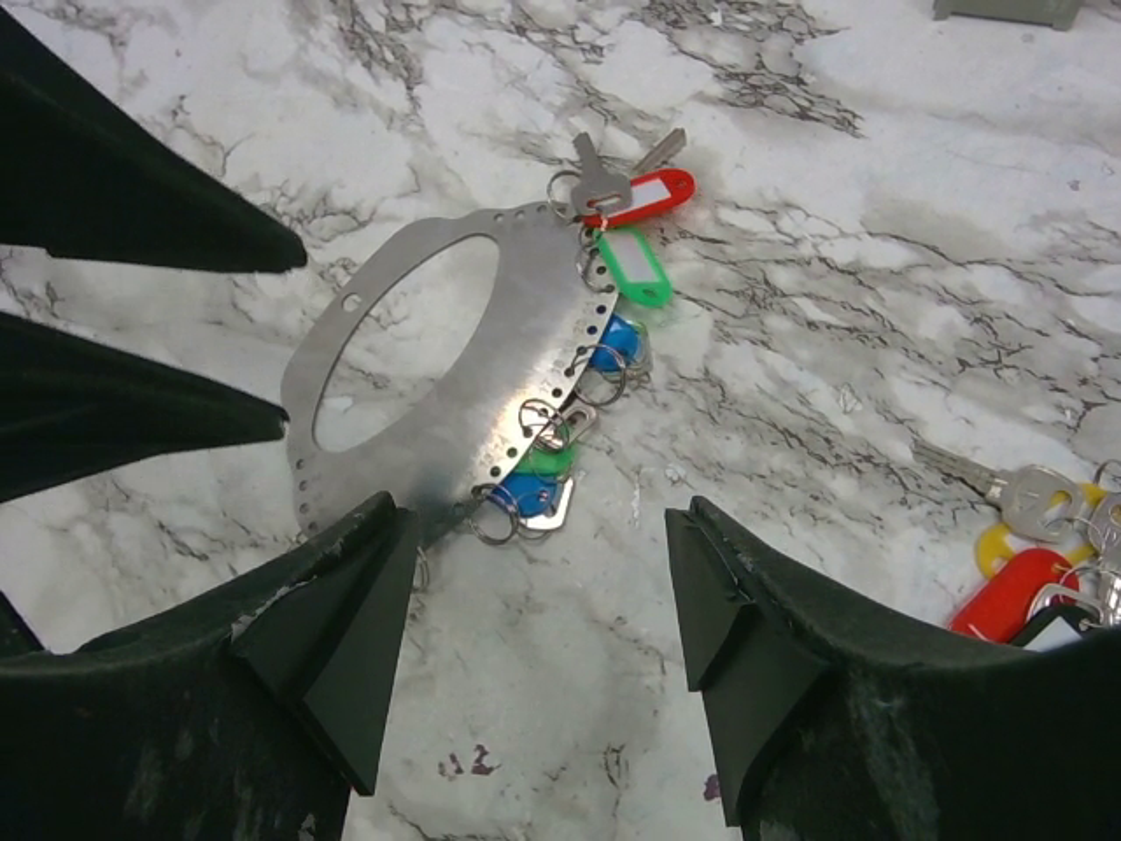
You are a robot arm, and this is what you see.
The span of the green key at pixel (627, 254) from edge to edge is eighteen millimetres.
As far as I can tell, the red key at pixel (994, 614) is two hundred sixteen millimetres from the camera.
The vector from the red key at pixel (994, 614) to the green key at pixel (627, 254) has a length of one hundred eighty-one millimetres.
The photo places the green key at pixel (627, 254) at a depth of two hundred seventy-eight millimetres.
